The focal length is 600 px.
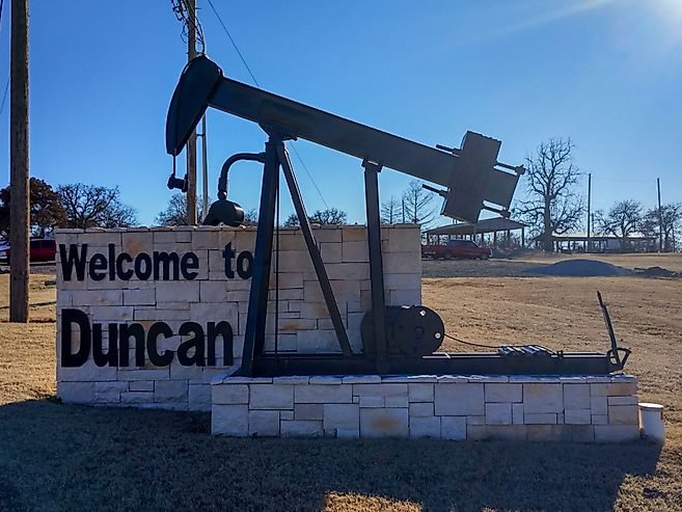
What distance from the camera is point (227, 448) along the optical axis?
159 inches

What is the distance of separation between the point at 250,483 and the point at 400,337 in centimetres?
177

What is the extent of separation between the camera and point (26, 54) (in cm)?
987

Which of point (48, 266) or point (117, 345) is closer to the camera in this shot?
point (117, 345)

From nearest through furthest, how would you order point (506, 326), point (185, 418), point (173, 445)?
point (173, 445) → point (185, 418) → point (506, 326)

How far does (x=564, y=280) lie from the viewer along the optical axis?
21.4 m

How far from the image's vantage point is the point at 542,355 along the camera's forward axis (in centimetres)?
462

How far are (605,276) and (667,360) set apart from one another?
18.6 meters

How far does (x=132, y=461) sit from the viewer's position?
378 centimetres

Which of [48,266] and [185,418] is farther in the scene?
[48,266]

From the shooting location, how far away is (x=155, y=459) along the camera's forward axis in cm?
383

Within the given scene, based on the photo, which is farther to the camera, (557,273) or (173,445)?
(557,273)

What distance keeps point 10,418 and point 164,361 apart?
1.24 meters

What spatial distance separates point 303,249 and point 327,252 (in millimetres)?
213

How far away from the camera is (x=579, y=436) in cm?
421

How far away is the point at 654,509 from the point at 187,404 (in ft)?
12.0

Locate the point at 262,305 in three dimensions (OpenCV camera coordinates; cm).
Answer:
(-62, 39, 473)

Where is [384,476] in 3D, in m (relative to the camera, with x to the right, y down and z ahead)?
(0.26, 1.33, 3.60)

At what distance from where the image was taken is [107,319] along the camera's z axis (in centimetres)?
532

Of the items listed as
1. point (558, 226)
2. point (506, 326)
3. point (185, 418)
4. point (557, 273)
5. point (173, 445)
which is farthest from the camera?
point (558, 226)

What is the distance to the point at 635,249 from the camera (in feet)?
213

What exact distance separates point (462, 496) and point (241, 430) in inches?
66.6

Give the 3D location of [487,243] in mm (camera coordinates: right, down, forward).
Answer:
(13922, -1188, 56662)
